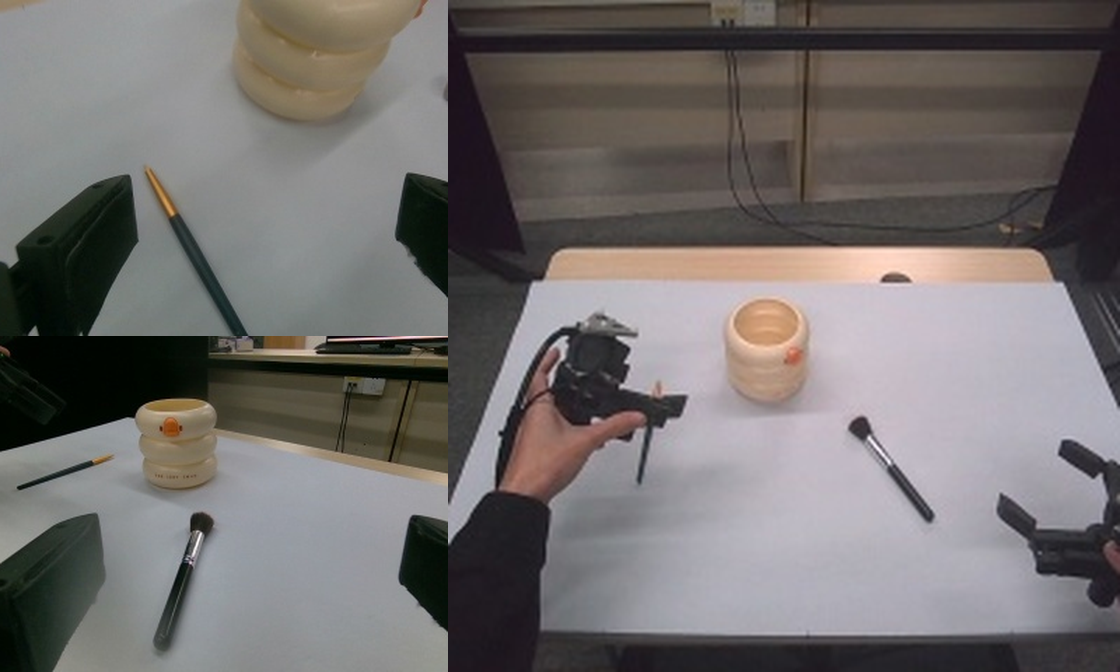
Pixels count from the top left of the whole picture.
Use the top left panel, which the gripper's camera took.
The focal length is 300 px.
(1) Measure the straight-line distance from point (402, 279) to the paintbrush at (195, 252). [cm] A rough figure will do. Number only.
Solution: 13
(2) Can you tell if the paintbrush at (195, 252) is more than 10 centimetres away from the camera? Answer yes or no.
Solution: yes
(3) From the camera, how far is point (191, 246)? [cm] A rough figure will do. Number only.
Solution: 18
(4) By what amount is point (69, 98) deeper than point (402, 279)? [cm] A rough figure will do. Number only.
Solution: 4
(5) How far into the scene is point (136, 201), counting from the camera? [cm] A rough figure will do. Number only.
Solution: 19
(6) Is point (161, 118) more than 11 centimetres from where the picture was taken? Answer yes or no.
Solution: yes
